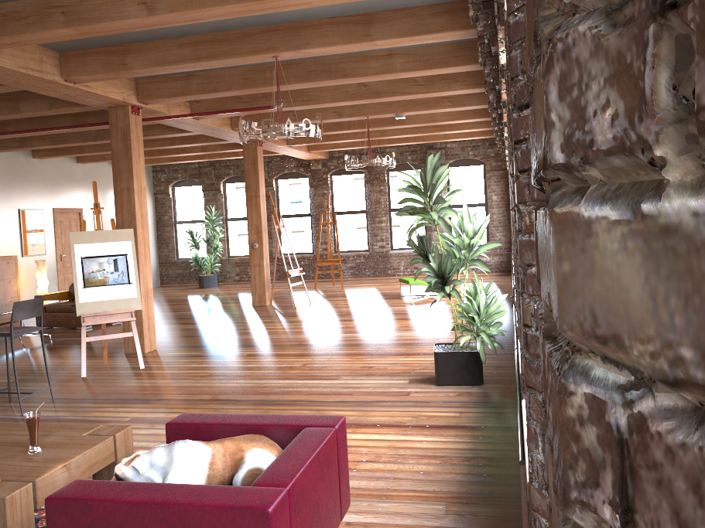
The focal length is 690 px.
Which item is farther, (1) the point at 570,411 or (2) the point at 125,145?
(2) the point at 125,145

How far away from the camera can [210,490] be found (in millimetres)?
2451

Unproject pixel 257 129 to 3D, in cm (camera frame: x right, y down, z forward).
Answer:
(-87, -122, 618)

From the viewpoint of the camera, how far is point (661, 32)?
0.76ft

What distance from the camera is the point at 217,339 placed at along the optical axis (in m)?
9.31

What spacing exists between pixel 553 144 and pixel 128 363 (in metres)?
8.21

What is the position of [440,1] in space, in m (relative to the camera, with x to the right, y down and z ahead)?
(0.77, -2.30, 5.95)

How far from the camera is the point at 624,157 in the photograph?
254 mm

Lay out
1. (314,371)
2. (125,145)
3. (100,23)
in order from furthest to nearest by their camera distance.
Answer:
(125,145), (314,371), (100,23)

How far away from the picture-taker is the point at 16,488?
106 inches

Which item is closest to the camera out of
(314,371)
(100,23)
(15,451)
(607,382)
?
(607,382)

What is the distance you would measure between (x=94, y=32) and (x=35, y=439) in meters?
3.51

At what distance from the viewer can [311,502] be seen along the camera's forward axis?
107 inches

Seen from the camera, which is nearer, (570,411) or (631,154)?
(631,154)

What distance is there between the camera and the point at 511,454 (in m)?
4.35

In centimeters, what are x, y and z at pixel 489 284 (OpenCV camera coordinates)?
(128, 19, 643)

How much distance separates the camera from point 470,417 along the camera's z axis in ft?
17.0

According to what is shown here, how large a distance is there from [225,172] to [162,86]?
9.74 m

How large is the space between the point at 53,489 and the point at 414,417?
296 centimetres

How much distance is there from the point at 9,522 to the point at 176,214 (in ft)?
54.0

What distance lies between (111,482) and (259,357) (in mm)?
5336

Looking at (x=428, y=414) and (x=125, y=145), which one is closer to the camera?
(x=428, y=414)

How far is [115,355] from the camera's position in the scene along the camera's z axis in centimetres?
850
